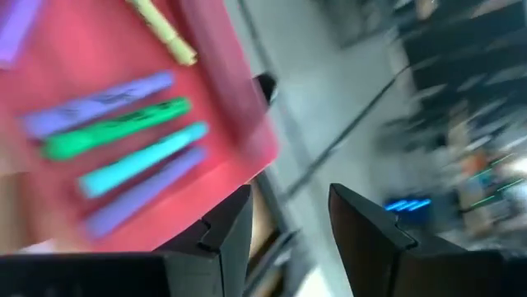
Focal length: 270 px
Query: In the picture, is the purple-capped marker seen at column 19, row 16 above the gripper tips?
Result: Yes.
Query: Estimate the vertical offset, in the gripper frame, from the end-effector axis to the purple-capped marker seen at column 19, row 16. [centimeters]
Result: 7.6 up
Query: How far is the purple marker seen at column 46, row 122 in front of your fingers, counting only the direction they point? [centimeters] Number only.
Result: 7.1
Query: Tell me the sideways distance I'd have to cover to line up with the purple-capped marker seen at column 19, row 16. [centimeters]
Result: 17.2 left
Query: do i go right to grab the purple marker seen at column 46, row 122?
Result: No.
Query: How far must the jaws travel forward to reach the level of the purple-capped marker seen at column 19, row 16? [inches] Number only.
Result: 3.7
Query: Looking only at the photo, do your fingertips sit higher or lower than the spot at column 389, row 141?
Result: Lower.
